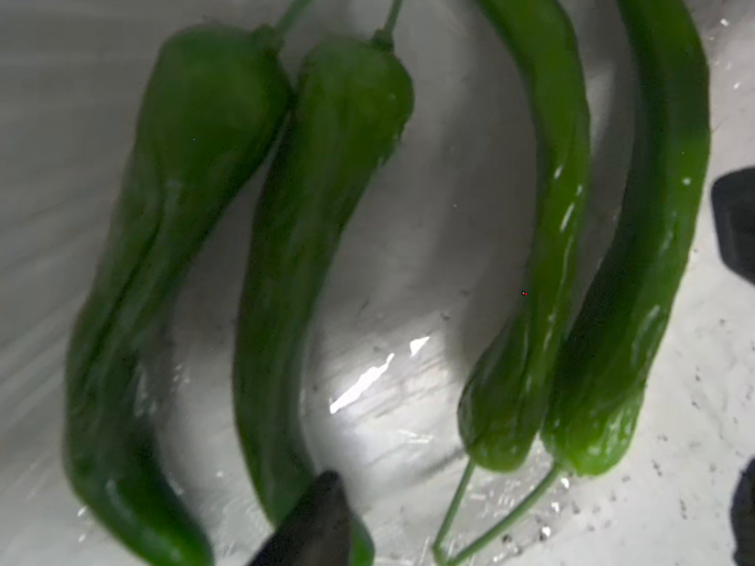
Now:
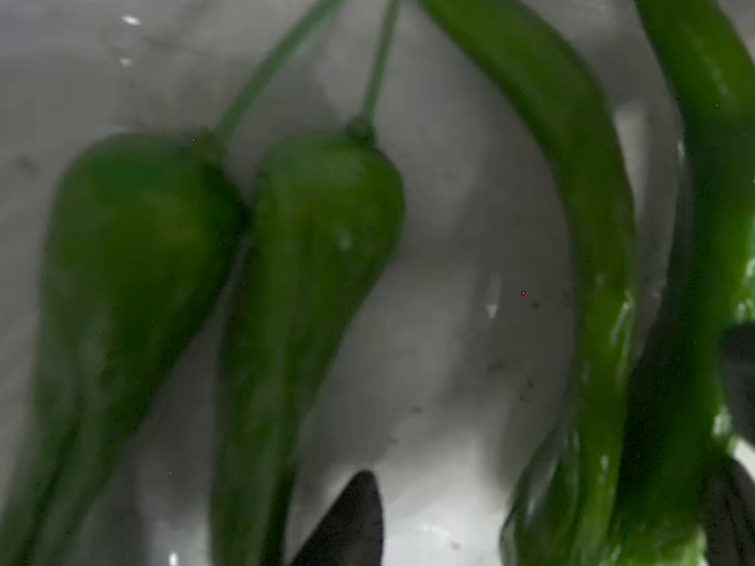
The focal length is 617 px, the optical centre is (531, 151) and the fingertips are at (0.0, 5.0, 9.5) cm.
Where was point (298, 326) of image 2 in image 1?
[333, 175]
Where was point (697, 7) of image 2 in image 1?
out of view
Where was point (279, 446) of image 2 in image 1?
[311, 267]
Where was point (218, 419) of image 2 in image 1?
[252, 260]
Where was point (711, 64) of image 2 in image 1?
[667, 15]
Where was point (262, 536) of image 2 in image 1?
[288, 343]
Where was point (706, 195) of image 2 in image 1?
[656, 129]
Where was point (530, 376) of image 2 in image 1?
[496, 272]
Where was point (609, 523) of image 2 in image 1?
[552, 389]
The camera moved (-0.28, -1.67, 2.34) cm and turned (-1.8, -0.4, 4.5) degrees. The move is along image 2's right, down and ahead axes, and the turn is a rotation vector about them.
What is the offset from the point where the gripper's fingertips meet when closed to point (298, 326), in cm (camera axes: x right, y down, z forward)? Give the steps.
Match in image 1: (333, 175)
Lens distortion: small
With the camera's turn undone = (333, 175) rotated by (1.8, 0.4, -4.5) degrees = (340, 171)
Parallax in y = 171 - 326 = -155 px
Pixels from centre = 171 - 151 = 20 px
Depth = (focal length × move down - pixels from centre × move ahead) / parallax = (617 × (-1.67) - 20 × 2.34) / (-155) = (-1030.39 - 46.8) / (-155) = -1077.19 / (-155) = 6.9 cm
Right of the camera = (x - centre x) × depth / focal length = (298 - 531) × 6.9 / 617 = -2.6 cm
Down from the camera = (y - centre y) × depth / focal length = (326 - 151) × 6.9 / 617 = 2.0 cm
From the fingertips = (right, down, depth) - fingertips = (-2.6, 2.0, 6.9) - (0.0, 5.0, 9.5) = (-2.6, -3.0, -2.6) cm
Would the fingertips close on that exact spot? no
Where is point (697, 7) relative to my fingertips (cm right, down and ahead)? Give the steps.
Match in image 1: out of view, so can't triangulate
Depth by eye ≈ 8.7 cm
Right of the camera = (x - centre x) × depth / focal length = (697 - 531) × 8.7 / 617 = 2.3 cm
Down from the camera = (y - centre y) × depth / focal length = (7 - 151) × 8.7 / 617 = -2.0 cm
From the fingertips = (right, down, depth) - fingertips = (2.3, -2.0, 8.7) - (0.0, 5.0, 9.5) = (2.3, -7.0, -0.8) cm
Would the fingertips close on that exact spot? no
